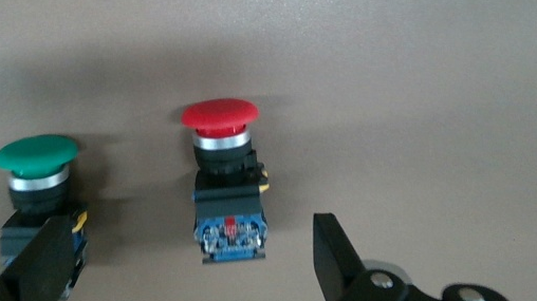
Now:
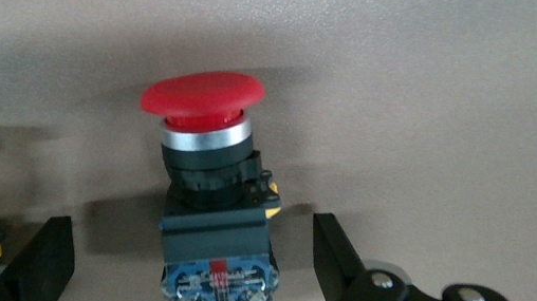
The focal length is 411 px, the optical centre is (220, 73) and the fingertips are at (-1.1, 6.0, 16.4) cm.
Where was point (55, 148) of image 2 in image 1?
[121, 149]
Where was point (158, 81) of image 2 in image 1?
[190, 104]
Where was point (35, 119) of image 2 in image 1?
[107, 129]
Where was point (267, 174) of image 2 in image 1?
[261, 165]
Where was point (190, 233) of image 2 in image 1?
[211, 201]
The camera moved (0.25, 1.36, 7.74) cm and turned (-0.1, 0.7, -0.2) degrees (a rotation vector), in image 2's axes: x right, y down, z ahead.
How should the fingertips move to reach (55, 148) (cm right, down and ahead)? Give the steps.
Match in image 1: (121, 149)
Lens distortion: small
With the camera's turn undone = (121, 149) rotated by (0.1, -0.7, 0.2) degrees = (115, 148)
Shift in x = 115 - 55 = 60 px
Pixels from centre = 115 - 220 = -105 px
Depth = (focal length × move right - pixels from centre × move ahead) / shift = (411 × 0.25 - (-105) × 7.74) / 60 = (102.75 - (-812.7)) / 60 = 915.45 / 60 = 15.3 cm
Right of the camera = (x - centre x) × depth / focal length = (55 - 220) × 15.3 / 411 = -6.1 cm
Down from the camera = (y - centre y) × depth / focal length = (148 - 73) × 15.3 / 411 = 2.8 cm
From the fingertips = (right, down, depth) - fingertips = (-6.1, 2.8, 15.3) - (-1.1, 6.0, 16.4) = (-5.0, -3.2, -1.1) cm
Between the fingers? no
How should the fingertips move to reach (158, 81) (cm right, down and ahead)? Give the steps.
Match in image 1: (190, 104)
Lens distortion: small
With the camera's turn undone = (190, 104) rotated by (0.1, -0.7, 0.2) degrees = (185, 103)
Shift in x = 185 - 158 = 27 px
Pixels from centre = 185 - 220 = -35 px
Depth = (focal length × move right - pixels from centre × move ahead) / shift = (411 × 0.25 - (-35) × 7.74) / 27 = (102.75 - (-270.9)) / 27 = 373.65 / 27 = 13.8 cm
Right of the camera = (x - centre x) × depth / focal length = (158 - 220) × 13.8 / 411 = -2.1 cm
Down from the camera = (y - centre y) × depth / focal length = (81 - 73) × 13.8 / 411 = 0.3 cm
From the fingertips = (right, down, depth) - fingertips = (-2.1, 0.3, 13.8) - (-1.1, 6.0, 16.4) = (-1.0, -5.7, -2.6) cm
Between the fingers? no
